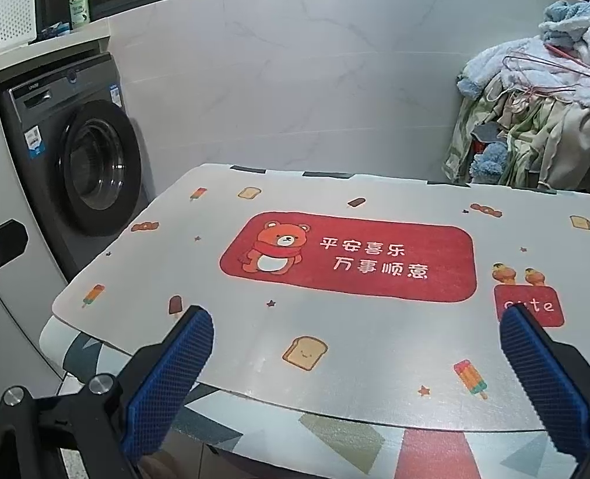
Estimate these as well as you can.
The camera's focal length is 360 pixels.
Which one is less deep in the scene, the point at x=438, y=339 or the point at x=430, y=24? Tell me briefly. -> The point at x=438, y=339, by the look of it.
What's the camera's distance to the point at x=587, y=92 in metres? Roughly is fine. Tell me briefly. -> Roughly 0.63 m.
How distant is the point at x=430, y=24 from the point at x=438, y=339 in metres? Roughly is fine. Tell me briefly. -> Approximately 1.16 m.
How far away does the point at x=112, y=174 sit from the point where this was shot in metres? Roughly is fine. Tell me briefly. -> 1.29 m or so.
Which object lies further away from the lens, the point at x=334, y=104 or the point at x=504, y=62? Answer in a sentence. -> That's the point at x=334, y=104.
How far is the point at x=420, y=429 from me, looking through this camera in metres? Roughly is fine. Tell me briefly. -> 0.30 m from the camera.
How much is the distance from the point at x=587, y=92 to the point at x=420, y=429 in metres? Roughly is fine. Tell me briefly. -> Roughly 0.90 m.
